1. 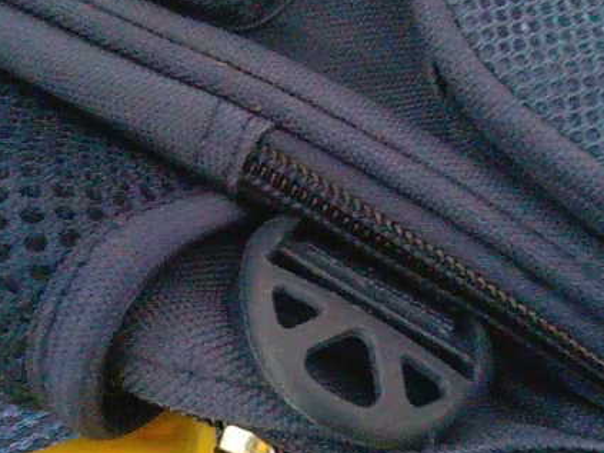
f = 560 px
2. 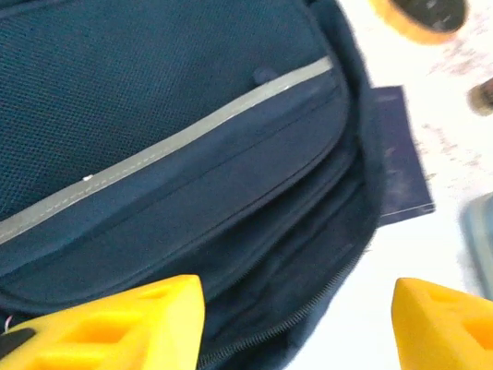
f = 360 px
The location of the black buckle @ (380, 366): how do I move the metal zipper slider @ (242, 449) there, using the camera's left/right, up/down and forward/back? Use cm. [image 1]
1.7 cm to the right / 0.9 cm up / 0.3 cm forward
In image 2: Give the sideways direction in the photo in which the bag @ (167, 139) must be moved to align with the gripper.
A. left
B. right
B
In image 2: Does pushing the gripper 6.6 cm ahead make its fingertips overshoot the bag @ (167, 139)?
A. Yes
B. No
B
